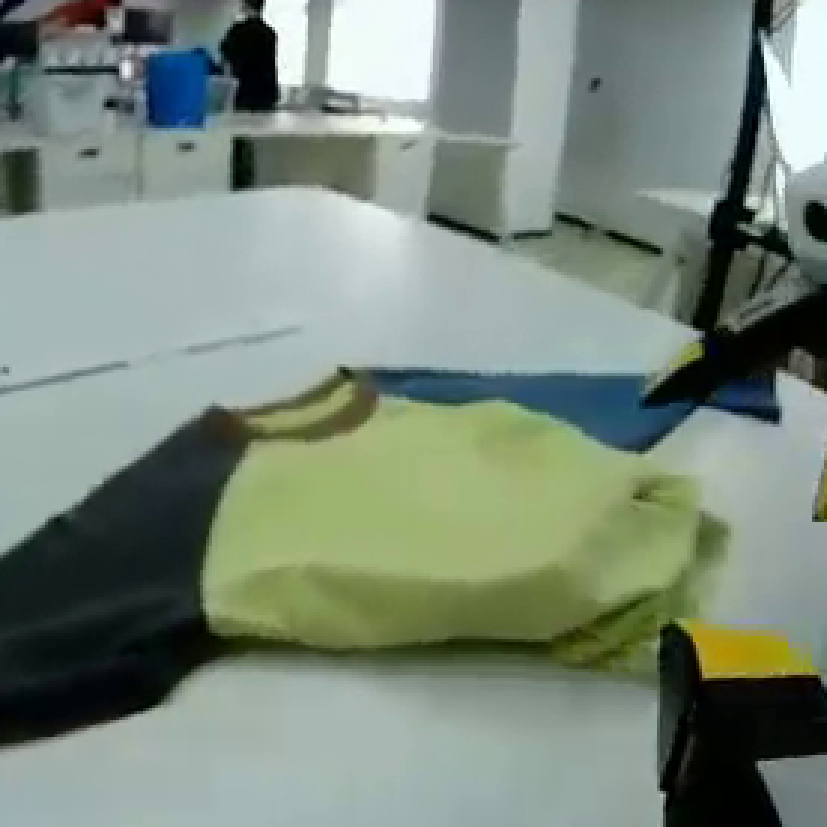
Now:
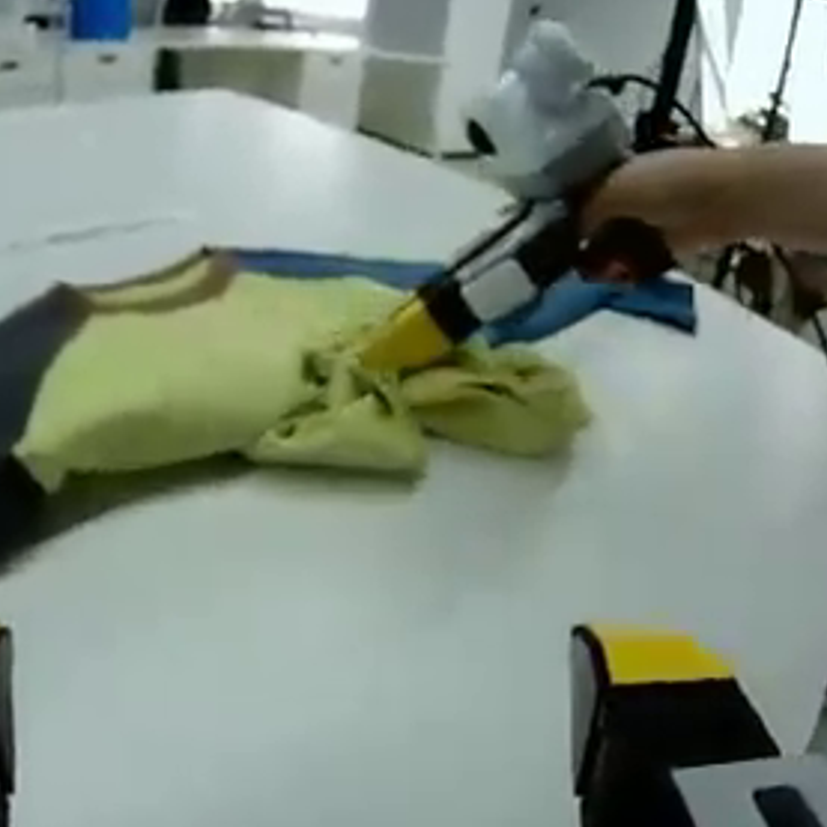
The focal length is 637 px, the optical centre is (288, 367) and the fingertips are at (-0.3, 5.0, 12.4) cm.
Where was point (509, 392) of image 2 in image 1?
[634, 506]
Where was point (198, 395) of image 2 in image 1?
[365, 530]
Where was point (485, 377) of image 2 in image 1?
[614, 493]
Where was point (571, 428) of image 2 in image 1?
[688, 534]
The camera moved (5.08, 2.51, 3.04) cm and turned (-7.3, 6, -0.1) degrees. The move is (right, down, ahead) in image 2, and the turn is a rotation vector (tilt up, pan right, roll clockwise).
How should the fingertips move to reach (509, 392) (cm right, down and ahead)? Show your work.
In image 1: (634, 506)
Lens distortion: too large to triangulate
Depth ≈ 30.4 cm
Right of the camera ≈ 11.0 cm
Down from the camera ≈ 1.2 cm
Offset = (right, down, depth) - fingertips = (11.0, 1.2, 30.4) - (-0.3, 5.0, 12.4) = (11.3, -3.8, 18.0) cm
Between the fingers? no
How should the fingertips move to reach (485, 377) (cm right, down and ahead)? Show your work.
In image 1: (614, 493)
Lens distortion: too large to triangulate
Depth ≈ 31.1 cm
Right of the camera ≈ 9.9 cm
Down from the camera ≈ 0.5 cm
Offset = (right, down, depth) - fingertips = (9.9, 0.5, 31.1) - (-0.3, 5.0, 12.4) = (10.2, -4.5, 18.7) cm
Between the fingers? no
